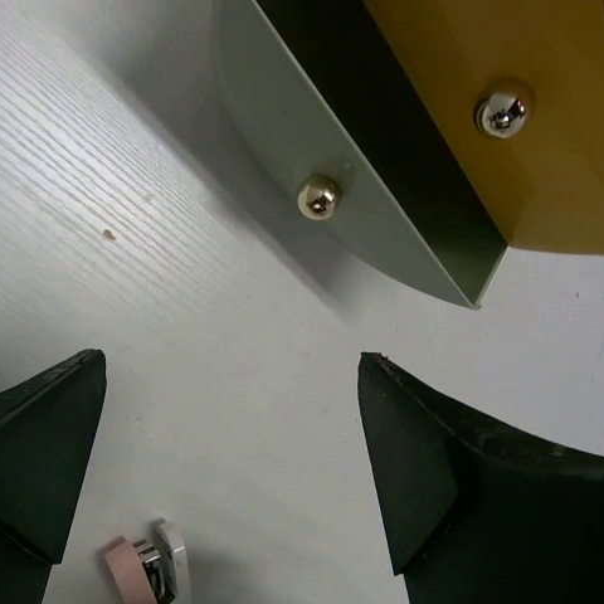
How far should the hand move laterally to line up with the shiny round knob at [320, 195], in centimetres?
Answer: right: 4 cm
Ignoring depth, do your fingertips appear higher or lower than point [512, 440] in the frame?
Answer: higher
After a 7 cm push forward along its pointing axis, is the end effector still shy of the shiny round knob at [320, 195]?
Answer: yep
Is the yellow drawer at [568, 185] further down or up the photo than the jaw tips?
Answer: up
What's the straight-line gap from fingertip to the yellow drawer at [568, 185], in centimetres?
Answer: 18 cm
